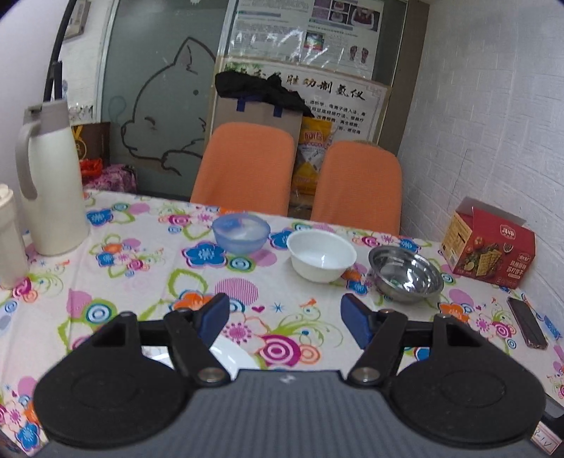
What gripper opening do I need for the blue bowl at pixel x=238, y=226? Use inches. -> 3.6 inches
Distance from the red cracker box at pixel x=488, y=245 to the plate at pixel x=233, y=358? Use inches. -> 21.1 inches
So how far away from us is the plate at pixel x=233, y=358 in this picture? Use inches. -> 8.6 inches
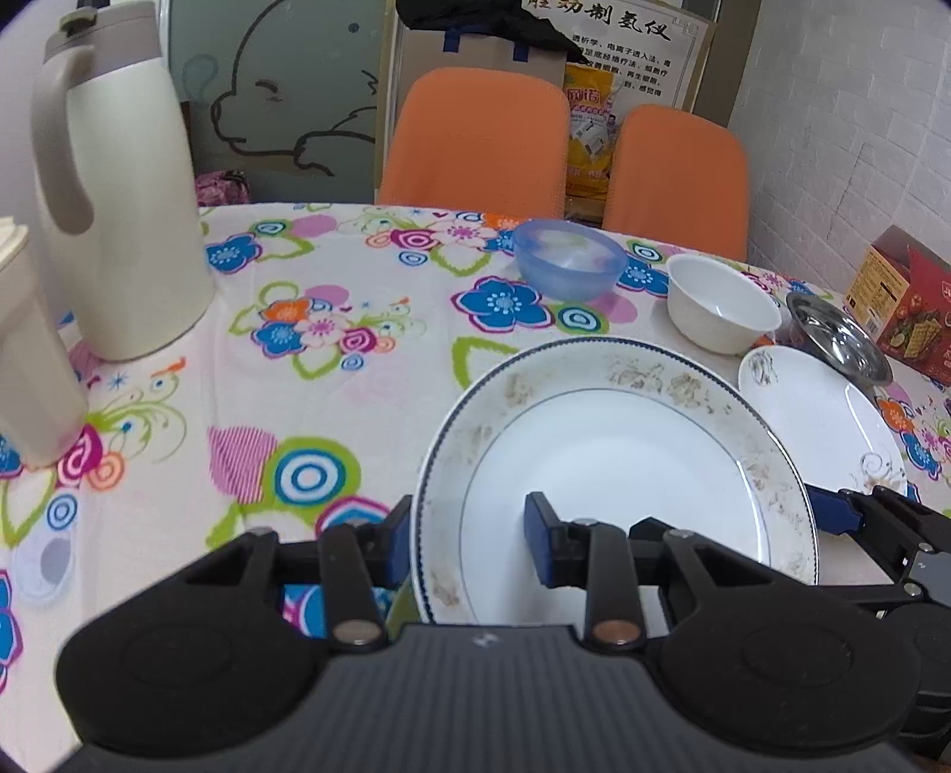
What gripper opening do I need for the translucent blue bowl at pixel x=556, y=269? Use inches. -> 3.3 inches
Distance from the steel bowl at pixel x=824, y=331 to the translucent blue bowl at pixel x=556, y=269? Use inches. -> 12.0 inches
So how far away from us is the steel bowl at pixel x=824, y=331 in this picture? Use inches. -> 14.3 inches
